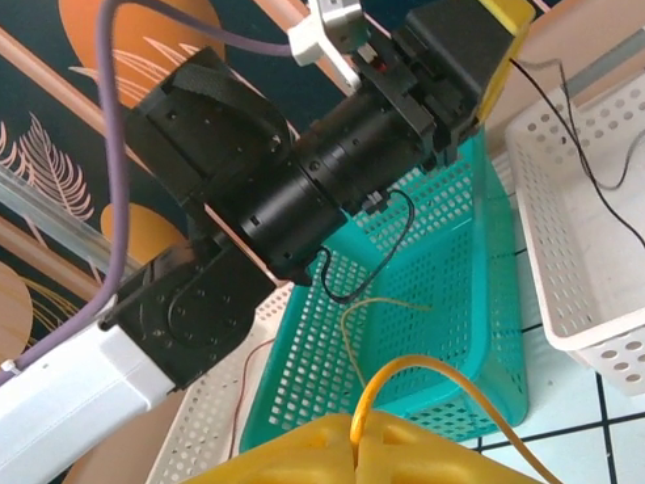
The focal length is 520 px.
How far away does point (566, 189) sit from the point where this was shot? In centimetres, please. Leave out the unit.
50.3
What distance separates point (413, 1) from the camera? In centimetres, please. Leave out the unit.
57.9
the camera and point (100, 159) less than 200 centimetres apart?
yes
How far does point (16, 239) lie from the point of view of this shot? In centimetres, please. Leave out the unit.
92.0
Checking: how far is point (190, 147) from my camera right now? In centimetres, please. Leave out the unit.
26.8
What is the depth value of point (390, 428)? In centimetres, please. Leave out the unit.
8.2
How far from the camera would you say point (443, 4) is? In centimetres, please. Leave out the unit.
26.8
